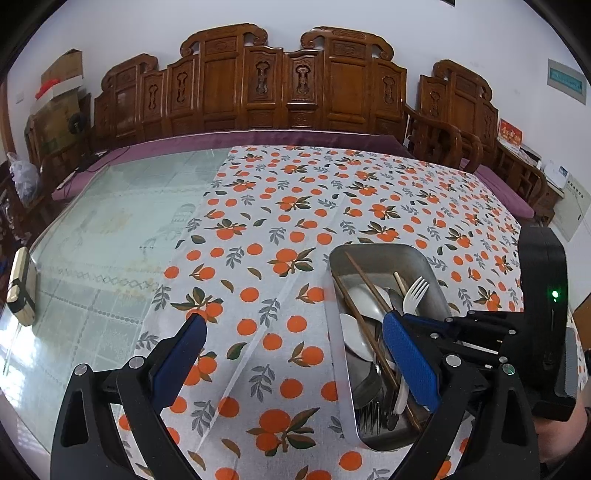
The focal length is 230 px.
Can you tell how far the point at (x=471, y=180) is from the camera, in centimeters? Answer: Close to 57.9 centimeters.
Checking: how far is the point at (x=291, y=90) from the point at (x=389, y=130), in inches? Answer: About 23.3 inches.
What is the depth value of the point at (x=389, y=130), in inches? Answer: It's about 42.9 inches away.
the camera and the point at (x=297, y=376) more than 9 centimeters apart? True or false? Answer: True
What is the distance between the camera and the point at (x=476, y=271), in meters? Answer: 0.295 meters or so.
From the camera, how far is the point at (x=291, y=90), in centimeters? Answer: Looks like 100.4 centimeters.
